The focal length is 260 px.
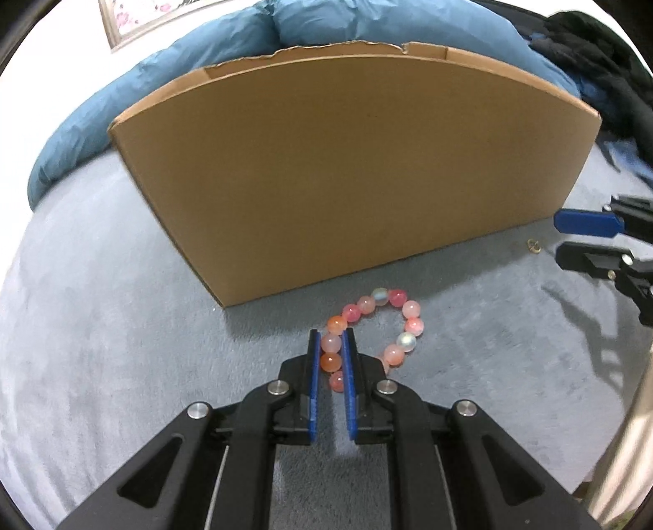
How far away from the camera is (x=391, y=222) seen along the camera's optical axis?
0.118 m

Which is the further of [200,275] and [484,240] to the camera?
[484,240]

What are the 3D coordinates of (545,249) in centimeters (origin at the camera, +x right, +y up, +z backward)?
(16.7, 1.5, -14.4)

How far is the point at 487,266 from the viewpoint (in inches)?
5.50

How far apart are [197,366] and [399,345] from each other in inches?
4.09

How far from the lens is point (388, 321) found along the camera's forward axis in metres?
0.124

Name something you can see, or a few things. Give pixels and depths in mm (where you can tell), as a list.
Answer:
- open cardboard box [351, 171]: 90 mm
- grey blanket [96, 309]
- ring [535, 245]

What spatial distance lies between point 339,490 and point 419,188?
0.444ft

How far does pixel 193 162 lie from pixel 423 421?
0.105 metres

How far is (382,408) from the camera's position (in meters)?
0.069

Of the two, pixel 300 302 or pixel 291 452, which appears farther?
pixel 300 302

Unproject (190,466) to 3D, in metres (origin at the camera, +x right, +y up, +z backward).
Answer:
(-0.033, -0.048, -0.041)

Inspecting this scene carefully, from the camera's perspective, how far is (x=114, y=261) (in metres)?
0.171

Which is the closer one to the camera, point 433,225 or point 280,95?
point 280,95

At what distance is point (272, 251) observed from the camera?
113mm

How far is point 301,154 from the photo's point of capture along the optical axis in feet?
0.263

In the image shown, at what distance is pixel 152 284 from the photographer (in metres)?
0.152

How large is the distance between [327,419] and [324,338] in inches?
1.51
